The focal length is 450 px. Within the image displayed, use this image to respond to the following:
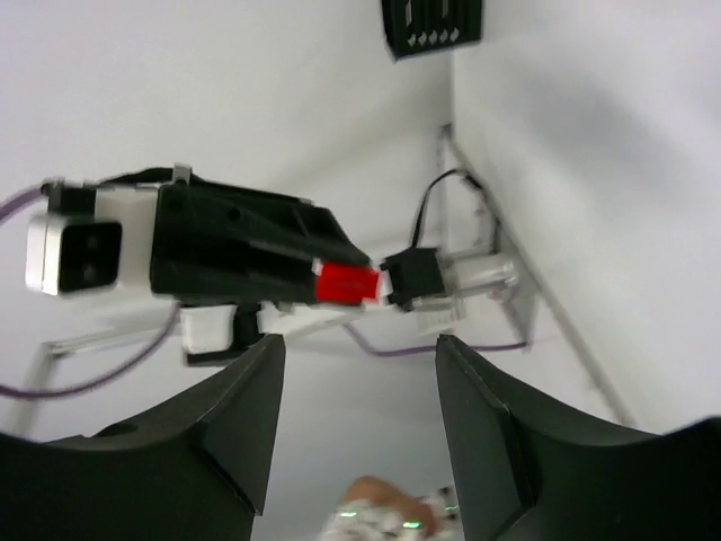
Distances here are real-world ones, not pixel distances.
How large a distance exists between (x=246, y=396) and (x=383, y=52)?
75.2 cm

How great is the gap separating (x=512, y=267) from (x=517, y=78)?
23.1 centimetres

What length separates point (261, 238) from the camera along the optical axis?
24.0 cm

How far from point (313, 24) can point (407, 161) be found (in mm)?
307

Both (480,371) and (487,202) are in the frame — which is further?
(487,202)

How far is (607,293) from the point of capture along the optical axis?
378 millimetres

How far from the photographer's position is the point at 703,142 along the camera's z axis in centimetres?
24.5

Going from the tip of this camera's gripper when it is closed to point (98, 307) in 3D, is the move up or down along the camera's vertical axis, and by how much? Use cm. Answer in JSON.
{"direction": "down", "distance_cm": 4.6}

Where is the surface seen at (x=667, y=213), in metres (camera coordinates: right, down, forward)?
(0.194, -0.041, 0.286)

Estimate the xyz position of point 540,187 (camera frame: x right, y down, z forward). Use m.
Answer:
(0.181, -0.093, 0.466)

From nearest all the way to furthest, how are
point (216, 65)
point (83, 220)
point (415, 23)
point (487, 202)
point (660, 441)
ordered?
point (660, 441) < point (83, 220) < point (415, 23) < point (487, 202) < point (216, 65)

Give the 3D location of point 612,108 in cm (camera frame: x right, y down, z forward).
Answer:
(17.7, -12.2, 31.9)

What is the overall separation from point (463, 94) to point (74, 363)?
3.416 ft

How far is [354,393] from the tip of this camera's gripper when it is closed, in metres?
1.275

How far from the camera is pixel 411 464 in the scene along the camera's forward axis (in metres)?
1.776

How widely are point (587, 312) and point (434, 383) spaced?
3.412ft

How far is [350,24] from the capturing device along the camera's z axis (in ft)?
2.286

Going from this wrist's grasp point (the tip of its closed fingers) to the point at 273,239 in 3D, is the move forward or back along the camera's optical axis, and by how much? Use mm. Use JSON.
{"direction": "forward", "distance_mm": 90}

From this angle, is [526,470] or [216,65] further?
[216,65]

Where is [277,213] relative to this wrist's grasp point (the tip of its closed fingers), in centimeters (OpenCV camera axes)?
(-5.3, -6.0, 12.4)

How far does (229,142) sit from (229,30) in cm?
18.9

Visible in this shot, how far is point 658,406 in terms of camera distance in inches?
13.26

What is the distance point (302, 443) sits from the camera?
1.531m

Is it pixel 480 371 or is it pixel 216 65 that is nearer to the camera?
pixel 480 371

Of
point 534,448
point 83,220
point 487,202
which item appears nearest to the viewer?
point 534,448

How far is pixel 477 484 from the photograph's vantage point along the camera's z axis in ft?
0.324

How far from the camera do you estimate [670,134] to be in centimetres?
26.8
